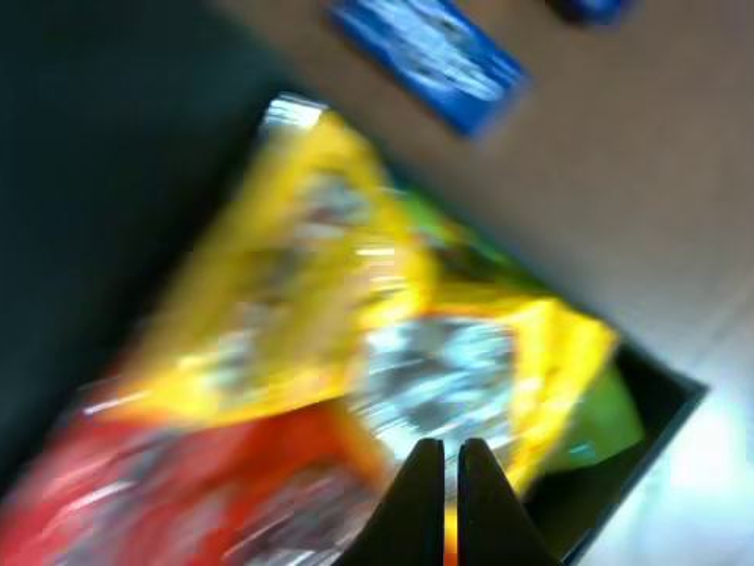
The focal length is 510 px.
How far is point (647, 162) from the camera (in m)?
0.244
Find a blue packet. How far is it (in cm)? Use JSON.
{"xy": [439, 54], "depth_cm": 21.5}
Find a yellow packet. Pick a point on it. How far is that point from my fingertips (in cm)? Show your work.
Where the fingertips would meet: at (443, 464), depth ≈ 9.5 cm
Yellow packet: at (307, 272), depth ≈ 17.4 cm
Ahead = object depth - fingertip depth = 17.4 - 9.5 = 7.9 cm
Right of the fingertips ≈ -4.7 cm
Down from the fingertips ≈ -3.7 cm
Straight-line distance = sqrt(ahead^2 + right^2 + down^2) = sqrt(7.9^2 + (-4.7)^2 + (-3.7)^2) = 9.9 cm
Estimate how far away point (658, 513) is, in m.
0.257
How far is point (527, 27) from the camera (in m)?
0.238
